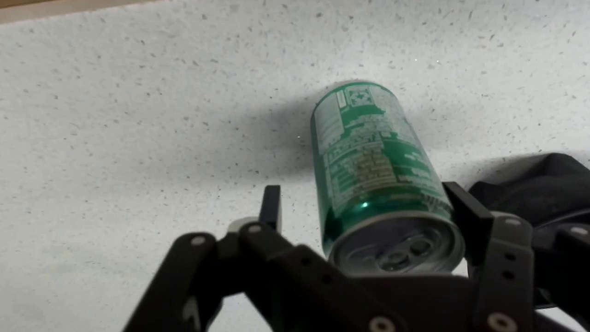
Q: Of pixel x=259, y=120 and pixel x=360, y=316, which lies nearer to the camera?
A: Pixel x=360, y=316
Q: Pixel x=496, y=233 closer than pixel x=74, y=128? True or false?
A: True
Q: the camera and pixel x=82, y=176 more than 5.9 inches apart? True or false?
A: True
Q: Distance of pixel x=451, y=120 from the lens?
A: ~8.4 inches
Q: I'd like the distance from the camera to pixel x=421, y=121.
A: ~8.5 inches
